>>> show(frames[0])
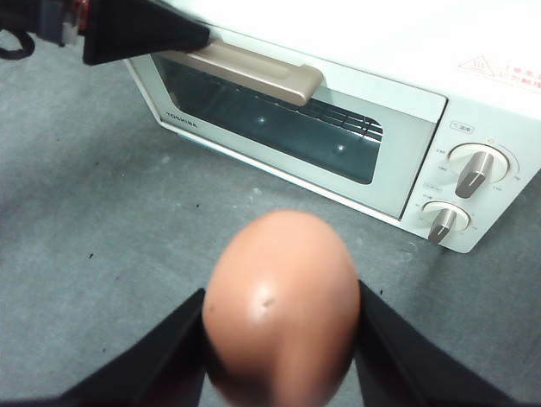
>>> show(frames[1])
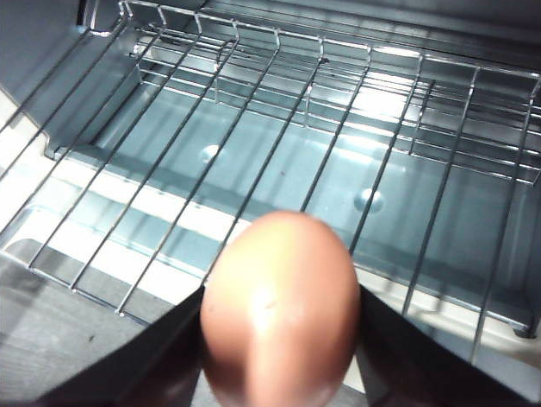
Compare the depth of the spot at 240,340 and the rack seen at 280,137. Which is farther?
rack seen at 280,137
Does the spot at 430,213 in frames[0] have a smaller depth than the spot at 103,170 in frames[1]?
No
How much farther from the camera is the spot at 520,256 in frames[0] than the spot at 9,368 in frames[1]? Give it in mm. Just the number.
155
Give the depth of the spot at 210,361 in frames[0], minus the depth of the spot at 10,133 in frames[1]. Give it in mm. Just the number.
-118
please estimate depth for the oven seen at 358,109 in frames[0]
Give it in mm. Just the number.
274
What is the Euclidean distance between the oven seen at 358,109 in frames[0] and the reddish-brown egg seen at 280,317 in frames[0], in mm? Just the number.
219
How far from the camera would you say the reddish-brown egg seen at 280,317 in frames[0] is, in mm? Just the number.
83
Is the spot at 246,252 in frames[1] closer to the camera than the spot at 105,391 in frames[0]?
No
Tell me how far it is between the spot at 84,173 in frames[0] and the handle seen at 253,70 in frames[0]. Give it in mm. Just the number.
308
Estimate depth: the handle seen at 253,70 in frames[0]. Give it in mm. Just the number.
259
